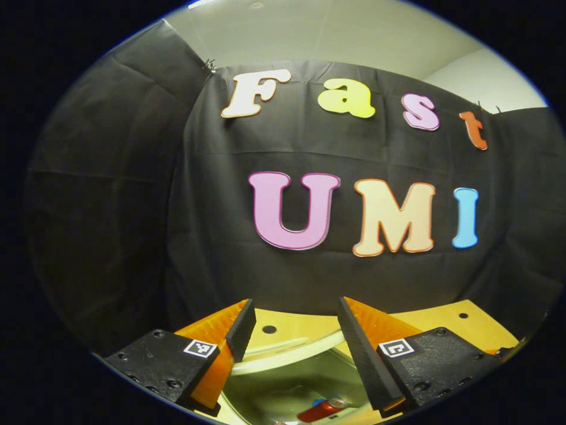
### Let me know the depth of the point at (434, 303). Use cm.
54.2 centimetres

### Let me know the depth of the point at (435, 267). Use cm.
53.8 centimetres

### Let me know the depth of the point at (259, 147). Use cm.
62.5 centimetres

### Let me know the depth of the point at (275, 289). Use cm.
66.4 centimetres

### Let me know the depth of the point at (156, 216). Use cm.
58.2 centimetres

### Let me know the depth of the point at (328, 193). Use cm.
58.5 centimetres

